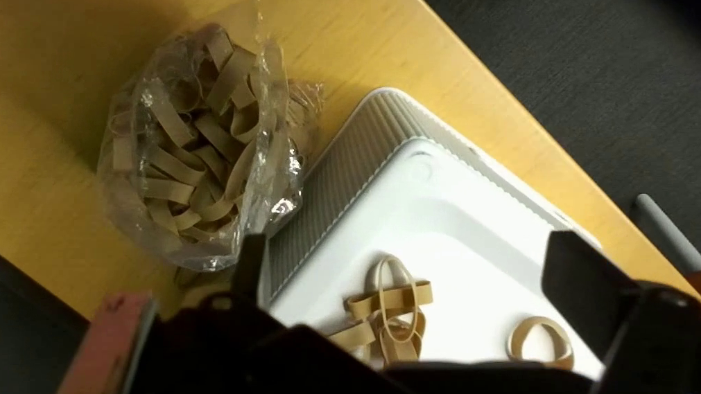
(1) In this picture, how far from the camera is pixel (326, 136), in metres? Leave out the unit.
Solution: 0.475
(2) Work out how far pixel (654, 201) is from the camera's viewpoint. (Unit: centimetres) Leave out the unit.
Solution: 134.9
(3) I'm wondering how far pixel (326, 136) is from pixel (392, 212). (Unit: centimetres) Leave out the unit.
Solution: 17.3
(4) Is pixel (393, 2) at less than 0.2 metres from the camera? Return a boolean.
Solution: false
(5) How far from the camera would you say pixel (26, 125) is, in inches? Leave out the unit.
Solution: 17.9
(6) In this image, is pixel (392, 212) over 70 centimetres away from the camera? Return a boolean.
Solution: false
